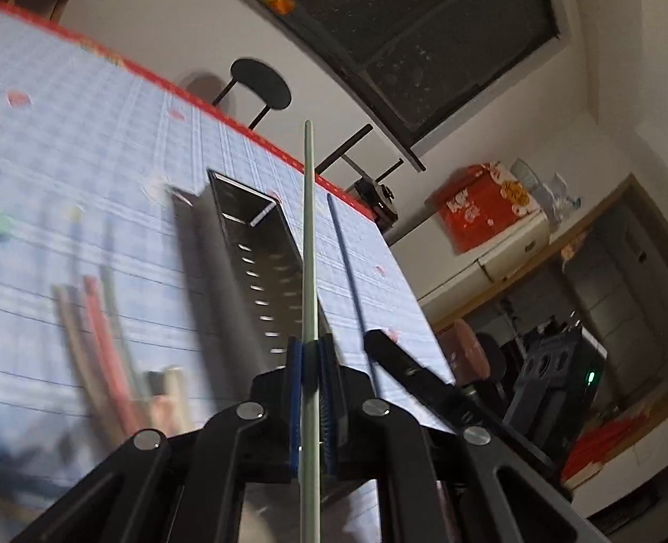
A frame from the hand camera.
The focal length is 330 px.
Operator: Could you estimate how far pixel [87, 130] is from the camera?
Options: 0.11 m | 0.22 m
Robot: 0.22 m
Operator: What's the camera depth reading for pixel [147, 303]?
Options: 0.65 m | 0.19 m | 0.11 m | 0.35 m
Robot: 0.19 m
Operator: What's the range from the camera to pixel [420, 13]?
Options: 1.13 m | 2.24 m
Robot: 1.13 m
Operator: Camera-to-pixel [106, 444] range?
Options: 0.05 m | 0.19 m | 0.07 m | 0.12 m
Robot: 0.12 m
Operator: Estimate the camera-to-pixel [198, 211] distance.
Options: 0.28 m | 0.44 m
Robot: 0.28 m
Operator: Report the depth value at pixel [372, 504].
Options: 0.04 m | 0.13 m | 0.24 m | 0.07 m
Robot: 0.24 m
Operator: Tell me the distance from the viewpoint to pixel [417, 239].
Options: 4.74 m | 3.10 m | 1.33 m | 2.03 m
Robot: 2.03 m
